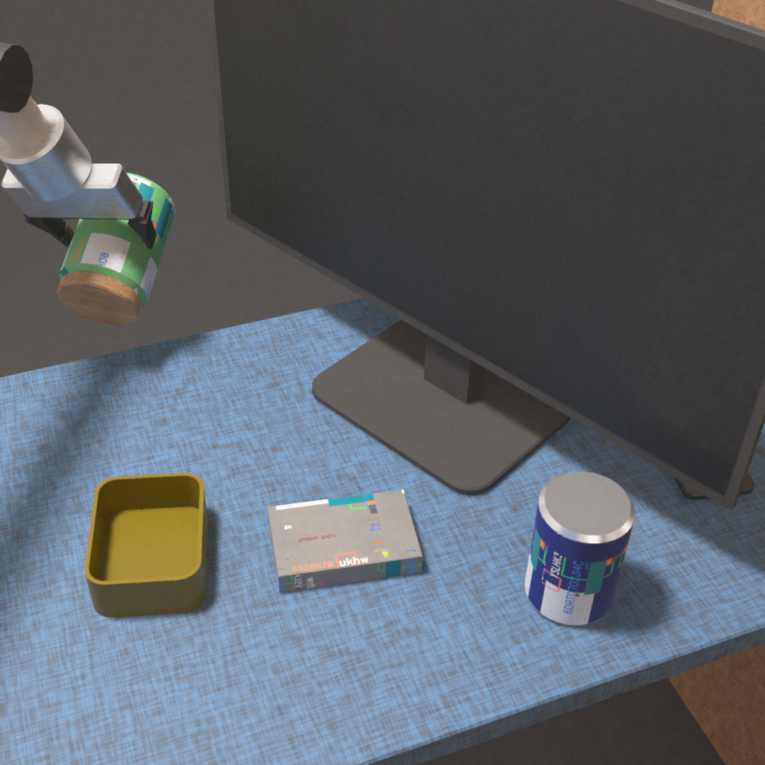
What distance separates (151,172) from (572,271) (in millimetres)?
1907

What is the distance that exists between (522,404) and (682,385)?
0.242 metres

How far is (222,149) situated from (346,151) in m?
0.191

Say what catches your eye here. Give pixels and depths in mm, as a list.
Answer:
- can (578, 547): 833 mm
- tray (148, 545): 950 mm

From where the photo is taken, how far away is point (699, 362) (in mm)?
840

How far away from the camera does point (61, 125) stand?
3.097ft

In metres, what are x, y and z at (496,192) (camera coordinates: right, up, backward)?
(0.092, 0.154, -0.900)

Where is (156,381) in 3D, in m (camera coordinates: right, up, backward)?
(-0.227, 0.001, -1.113)

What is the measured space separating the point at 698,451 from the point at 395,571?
10.47 inches

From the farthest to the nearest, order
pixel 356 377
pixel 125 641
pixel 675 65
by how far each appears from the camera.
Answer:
pixel 356 377, pixel 125 641, pixel 675 65

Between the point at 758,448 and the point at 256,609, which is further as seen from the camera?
the point at 758,448

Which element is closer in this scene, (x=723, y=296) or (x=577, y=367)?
(x=723, y=296)

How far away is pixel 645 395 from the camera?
35.25 inches

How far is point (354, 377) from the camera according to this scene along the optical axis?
43.61 inches

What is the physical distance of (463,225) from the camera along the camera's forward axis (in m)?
0.945

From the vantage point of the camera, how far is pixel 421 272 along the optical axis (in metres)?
1.014

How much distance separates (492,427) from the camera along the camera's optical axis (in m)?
1.058

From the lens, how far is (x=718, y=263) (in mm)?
784
